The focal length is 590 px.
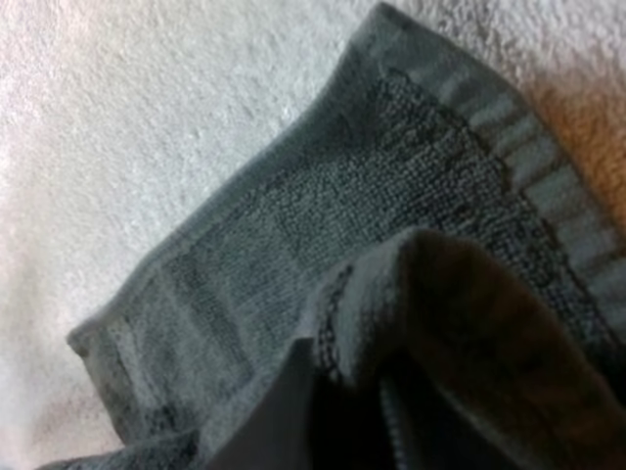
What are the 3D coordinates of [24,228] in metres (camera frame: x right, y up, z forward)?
(-0.166, 0.009, 0.337)

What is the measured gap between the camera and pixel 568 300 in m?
0.103

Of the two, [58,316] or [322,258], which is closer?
[322,258]

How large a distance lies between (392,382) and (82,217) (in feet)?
0.800

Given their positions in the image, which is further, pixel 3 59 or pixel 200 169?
pixel 3 59

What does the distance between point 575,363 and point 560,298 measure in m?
0.012

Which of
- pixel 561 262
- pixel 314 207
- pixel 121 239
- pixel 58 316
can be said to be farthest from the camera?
pixel 58 316

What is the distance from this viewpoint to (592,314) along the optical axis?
0.101 meters

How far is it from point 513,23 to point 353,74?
0.034m

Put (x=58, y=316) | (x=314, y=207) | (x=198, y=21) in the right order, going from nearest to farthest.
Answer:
1. (x=314, y=207)
2. (x=198, y=21)
3. (x=58, y=316)

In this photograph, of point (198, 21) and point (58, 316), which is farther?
point (58, 316)

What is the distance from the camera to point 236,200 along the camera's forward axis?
16.1 centimetres

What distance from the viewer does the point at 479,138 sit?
0.109 meters

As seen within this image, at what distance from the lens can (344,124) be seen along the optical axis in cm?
12.8

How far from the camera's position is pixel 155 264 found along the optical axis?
0.639 ft

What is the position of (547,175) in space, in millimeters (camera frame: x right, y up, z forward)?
(39, 12, 102)

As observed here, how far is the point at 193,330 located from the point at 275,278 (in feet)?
0.146

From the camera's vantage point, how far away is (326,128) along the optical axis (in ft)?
0.433

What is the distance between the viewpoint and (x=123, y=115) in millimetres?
236

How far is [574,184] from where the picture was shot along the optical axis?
100 mm

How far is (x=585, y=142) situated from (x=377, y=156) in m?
0.040

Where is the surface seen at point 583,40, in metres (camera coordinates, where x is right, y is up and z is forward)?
(0.049, 0.038, 0.112)
